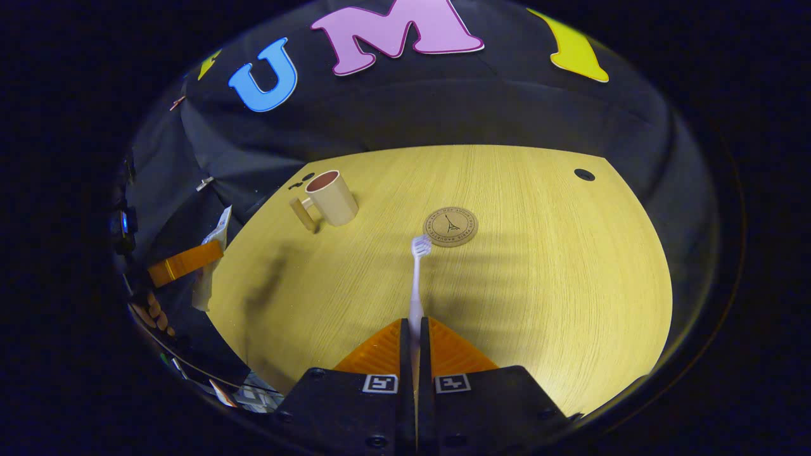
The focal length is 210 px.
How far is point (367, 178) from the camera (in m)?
0.522
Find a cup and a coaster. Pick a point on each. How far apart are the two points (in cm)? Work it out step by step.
Cup: at (331, 198), depth ≈ 36.1 cm
Coaster: at (450, 226), depth ≈ 34.3 cm
Gap across the image ≈ 22.5 cm
Depth gap = 36.1 - 34.3 = 1.8 cm
Total distance = √(gap across the image² + depth gap²) = √(22.5² + 1.8²) = 22.6 cm
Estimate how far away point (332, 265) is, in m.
0.343
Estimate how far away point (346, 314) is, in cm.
27.1
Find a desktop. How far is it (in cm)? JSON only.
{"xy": [538, 285], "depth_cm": 22.9}
